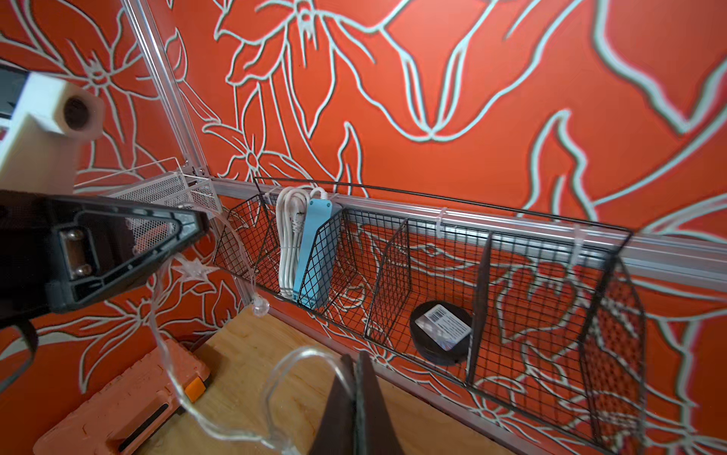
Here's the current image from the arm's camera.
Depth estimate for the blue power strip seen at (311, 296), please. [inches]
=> 15.4 in
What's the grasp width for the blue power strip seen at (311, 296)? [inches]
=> 2.3 in
